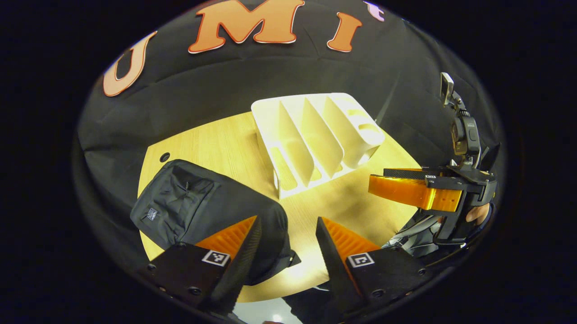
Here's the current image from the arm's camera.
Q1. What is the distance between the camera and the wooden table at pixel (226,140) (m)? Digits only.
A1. 0.502

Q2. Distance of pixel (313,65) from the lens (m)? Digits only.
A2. 0.467

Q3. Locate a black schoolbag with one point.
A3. (202,207)

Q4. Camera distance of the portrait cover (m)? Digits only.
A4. not in this picture

